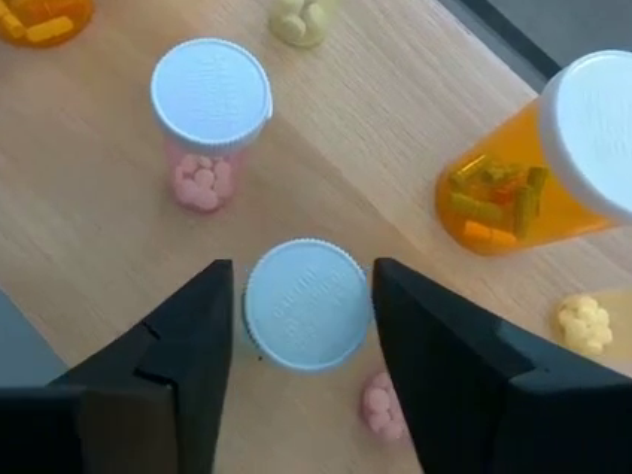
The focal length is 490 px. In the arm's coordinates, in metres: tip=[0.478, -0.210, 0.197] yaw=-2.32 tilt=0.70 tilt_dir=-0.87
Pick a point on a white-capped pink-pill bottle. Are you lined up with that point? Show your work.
White-capped pink-pill bottle: at (306, 307)
Where the gripper would land if lowered vertically: (314, 286)
Error right in the image: about -0.004 m
Error up in the image: about -0.006 m
Image right, in the arm's axes = (cos(yaw), sin(yaw)) = (cos(-2.32), sin(-2.32)) = (-0.681, -0.732)
Image up, in the arm's axes = (-sin(yaw), cos(yaw)) = (0.732, -0.681)
Move = error right * image right + error up * image up = -0.004 * (-0.681, -0.732) + (-0.006) * (0.732, -0.681) = (-0.002, 0.007) m
New position = tip + move = (0.478, -0.210) + (-0.002, 0.007) = (0.476, -0.203) m
Distance to move = sqrt((-0.002)^2 + 0.007^2) = 0.007 m
Lined up (within 0.02 m)? 0.007 < 0.02, so yes
